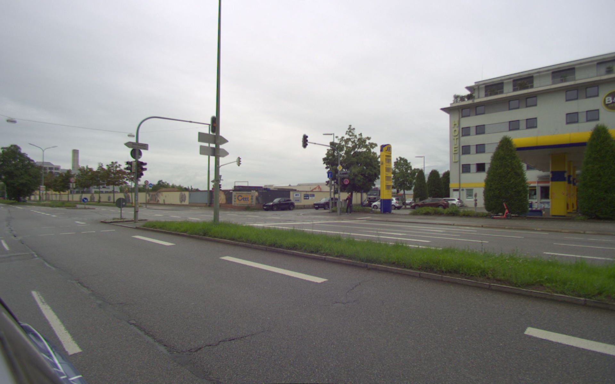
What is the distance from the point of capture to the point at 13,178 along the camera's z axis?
60.2 metres

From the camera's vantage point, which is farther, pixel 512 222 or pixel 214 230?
pixel 512 222

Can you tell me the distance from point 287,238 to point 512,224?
14.5 m

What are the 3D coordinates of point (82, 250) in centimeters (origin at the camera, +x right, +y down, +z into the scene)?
(-600, 157, 871)

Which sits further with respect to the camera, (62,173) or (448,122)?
(62,173)

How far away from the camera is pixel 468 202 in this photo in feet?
155

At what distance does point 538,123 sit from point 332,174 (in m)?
31.1

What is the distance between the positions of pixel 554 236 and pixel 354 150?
2064 cm

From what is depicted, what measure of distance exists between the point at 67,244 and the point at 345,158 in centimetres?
2762

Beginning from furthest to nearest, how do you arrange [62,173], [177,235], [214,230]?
[62,173] → [177,235] → [214,230]

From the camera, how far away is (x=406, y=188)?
42726 millimetres

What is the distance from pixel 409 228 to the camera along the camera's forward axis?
15395 mm

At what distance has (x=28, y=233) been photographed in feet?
43.0

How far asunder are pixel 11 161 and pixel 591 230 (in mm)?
84060

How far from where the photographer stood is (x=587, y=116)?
38.6 m

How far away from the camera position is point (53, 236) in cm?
1174

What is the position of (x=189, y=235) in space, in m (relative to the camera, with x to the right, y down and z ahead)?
(-3.86, 1.47, 10.92)

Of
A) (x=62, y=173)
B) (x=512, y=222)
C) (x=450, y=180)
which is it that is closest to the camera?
(x=512, y=222)

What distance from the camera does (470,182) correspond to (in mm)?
47007

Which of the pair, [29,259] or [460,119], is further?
[460,119]

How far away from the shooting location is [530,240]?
1093 cm

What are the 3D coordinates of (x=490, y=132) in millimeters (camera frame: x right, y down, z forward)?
(26696, -8139, 45351)

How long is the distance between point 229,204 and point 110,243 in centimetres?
3247
